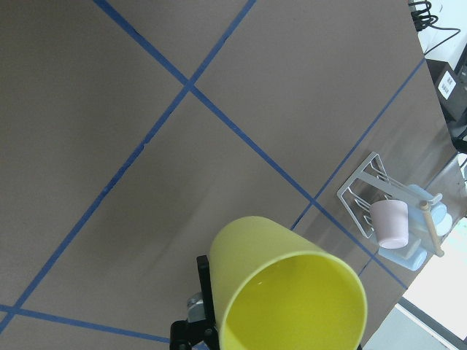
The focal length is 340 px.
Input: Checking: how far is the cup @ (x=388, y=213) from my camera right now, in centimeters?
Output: Approx. 68.7 cm.
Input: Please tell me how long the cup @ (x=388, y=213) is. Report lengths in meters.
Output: Approx. 0.097 m.
